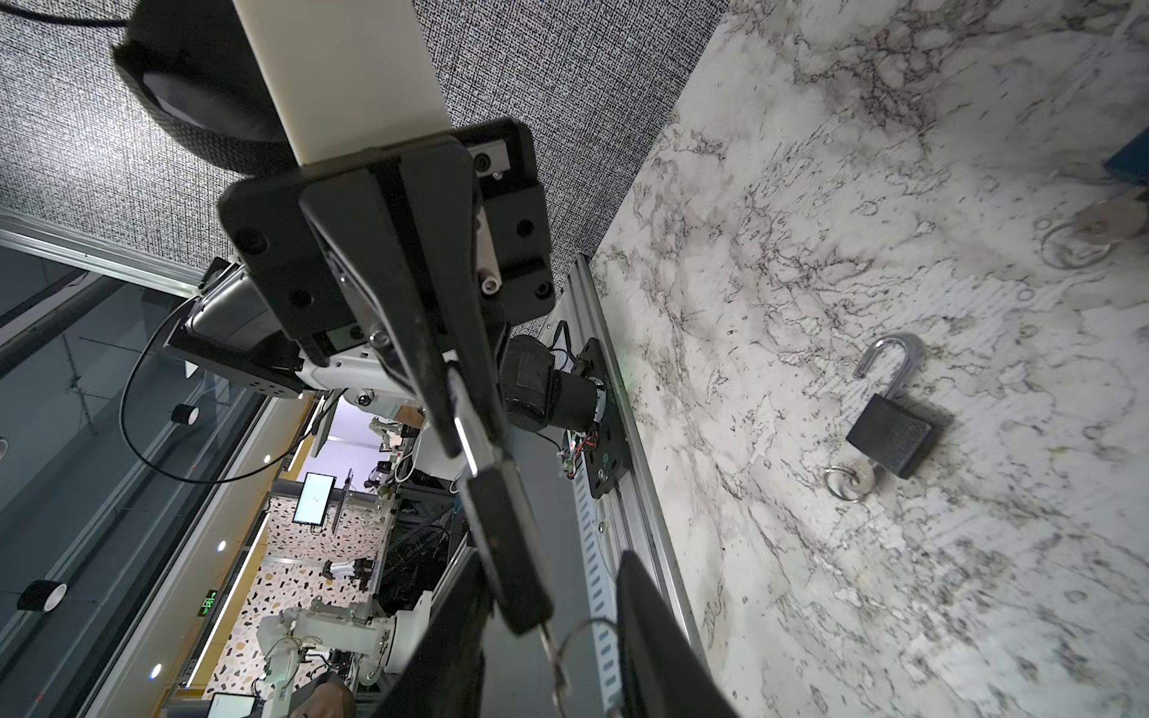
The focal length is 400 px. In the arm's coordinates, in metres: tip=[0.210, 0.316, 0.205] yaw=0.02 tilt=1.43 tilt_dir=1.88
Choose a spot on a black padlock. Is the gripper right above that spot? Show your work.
Black padlock: pixel (506, 546)
Going straight down, the gripper lands at: (988, 646)
Gap right in the picture ≈ 0.019 m, after correcting for the viewing angle (in raw pixels, the point is left of the landing spot)
Gap up in the picture ≈ -0.004 m
Picture right, in the arm's axes = (cos(yaw), sin(yaw)) = (cos(0.02), sin(0.02)) = (1.000, 0.020)
Picture up, in the arm's axes = (-sin(yaw), cos(yaw)) = (-0.020, 1.000)
Move = gap right × picture right + gap up × picture up = 0.019 × (1.000, 0.020) + (-0.004) × (-0.020, 1.000) = (0.019, -0.004) m
Target = tip + move = (0.210, 0.316) + (0.019, -0.004) = (0.229, 0.312) m
Distance to move = √(0.019² + (-0.004)²) = 0.019 m
Lined up (within 0.02 m)? 0.019 < 0.02, so yes
